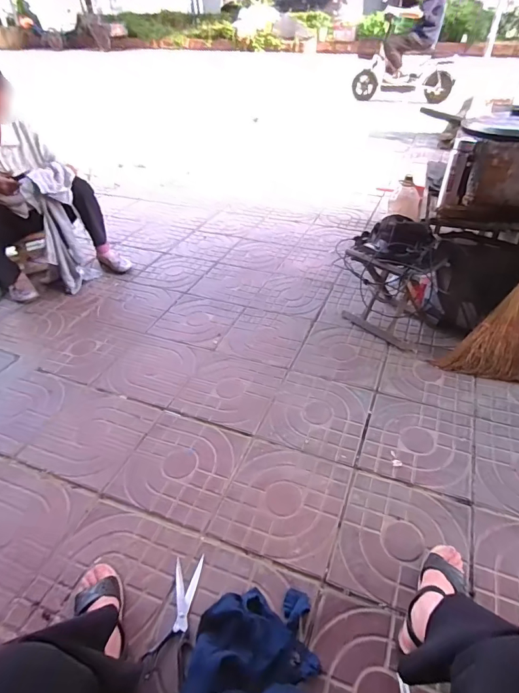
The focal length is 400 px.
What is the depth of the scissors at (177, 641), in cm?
83.3
